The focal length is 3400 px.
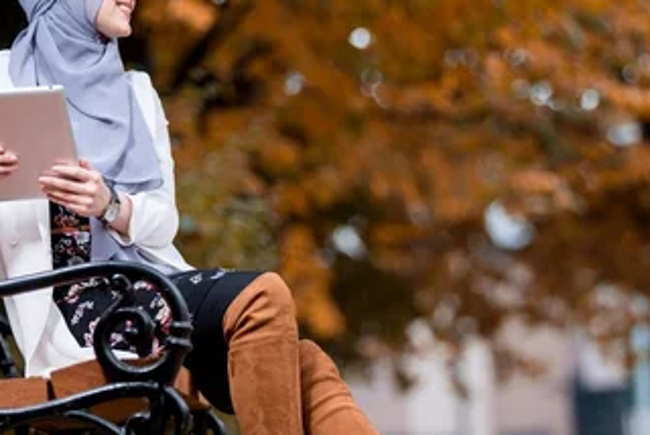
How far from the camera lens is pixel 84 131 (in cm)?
864

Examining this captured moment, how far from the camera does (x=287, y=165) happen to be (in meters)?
28.1

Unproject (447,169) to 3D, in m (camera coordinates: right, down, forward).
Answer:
(1.10, -0.43, 30.55)

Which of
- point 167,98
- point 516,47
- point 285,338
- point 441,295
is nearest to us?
point 285,338

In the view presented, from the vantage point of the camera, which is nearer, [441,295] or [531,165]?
[531,165]

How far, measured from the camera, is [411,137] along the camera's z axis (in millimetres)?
30110

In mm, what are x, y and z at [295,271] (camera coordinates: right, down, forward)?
(-214, 391, 24684)

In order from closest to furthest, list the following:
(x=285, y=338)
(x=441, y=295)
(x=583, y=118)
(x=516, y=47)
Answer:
(x=285, y=338) → (x=516, y=47) → (x=583, y=118) → (x=441, y=295)

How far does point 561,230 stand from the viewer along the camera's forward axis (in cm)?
3790

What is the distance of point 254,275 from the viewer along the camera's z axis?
27.2ft

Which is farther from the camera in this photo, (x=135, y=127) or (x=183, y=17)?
(x=183, y=17)

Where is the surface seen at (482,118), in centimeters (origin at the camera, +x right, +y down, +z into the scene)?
(139, -87, 2994)

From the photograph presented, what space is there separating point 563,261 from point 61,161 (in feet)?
104

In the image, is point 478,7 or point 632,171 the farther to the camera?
point 632,171

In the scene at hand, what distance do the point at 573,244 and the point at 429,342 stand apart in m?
8.32

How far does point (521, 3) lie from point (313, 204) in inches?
475

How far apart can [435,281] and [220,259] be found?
74.7ft

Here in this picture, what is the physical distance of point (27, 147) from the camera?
8.18 meters

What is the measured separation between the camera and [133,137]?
28.8 ft

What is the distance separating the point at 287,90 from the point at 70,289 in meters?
19.6

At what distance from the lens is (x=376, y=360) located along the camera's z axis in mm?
46625

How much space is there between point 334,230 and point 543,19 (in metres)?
13.3

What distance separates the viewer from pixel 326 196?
99.5 ft
